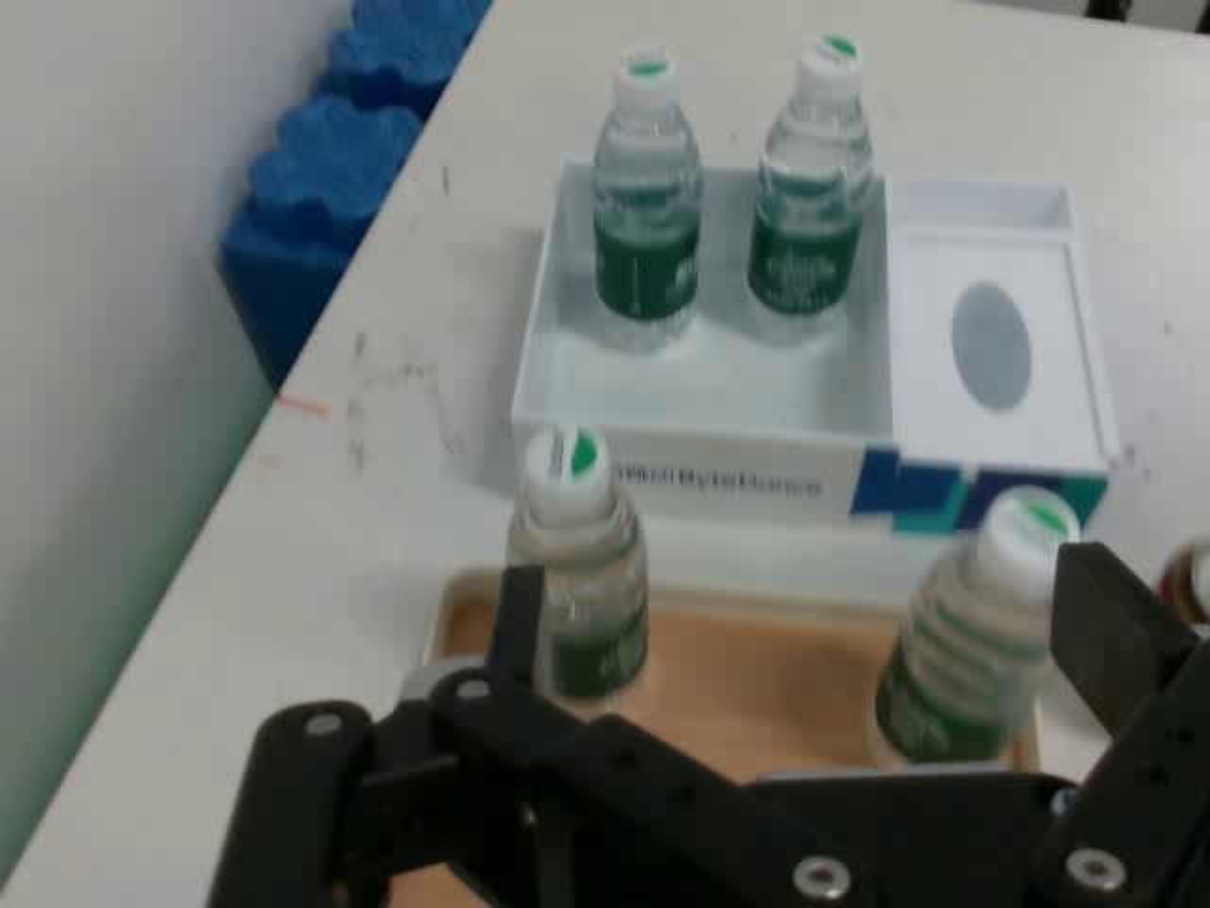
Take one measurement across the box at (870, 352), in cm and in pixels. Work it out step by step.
Actual size ≈ 30.5 cm
Opposite edges: (525, 336), (1103, 364)
Size in pixels = √((1103 - 525)² + (364 - 336)²) = 579 px
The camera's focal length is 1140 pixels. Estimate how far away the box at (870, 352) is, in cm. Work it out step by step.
Depth = focal length × actual size / size in pixels = 1140 × 30.5 / 579 = 60.1 cm
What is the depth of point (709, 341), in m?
0.701
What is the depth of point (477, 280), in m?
0.735
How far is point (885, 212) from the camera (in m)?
0.651
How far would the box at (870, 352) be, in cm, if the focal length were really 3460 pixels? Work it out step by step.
Depth = focal length × actual size / size in pixels = 3460 × 30.5 / 579 = 182.3 cm
